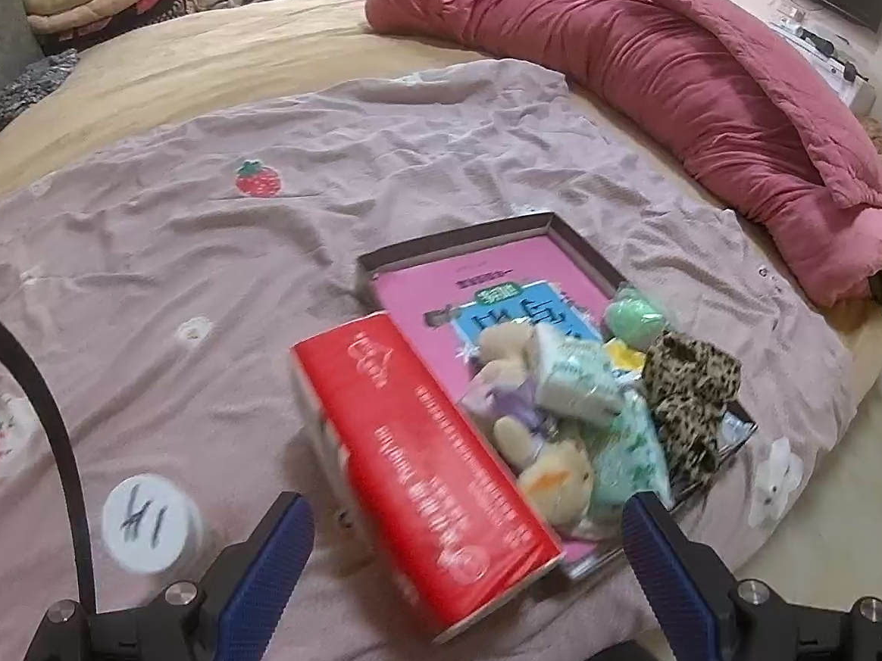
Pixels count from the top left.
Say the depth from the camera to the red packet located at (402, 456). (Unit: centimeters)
22.8
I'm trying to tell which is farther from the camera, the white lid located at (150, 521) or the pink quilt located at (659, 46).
pink quilt
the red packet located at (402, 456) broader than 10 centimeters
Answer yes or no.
no
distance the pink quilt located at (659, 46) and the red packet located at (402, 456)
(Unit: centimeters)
82.9
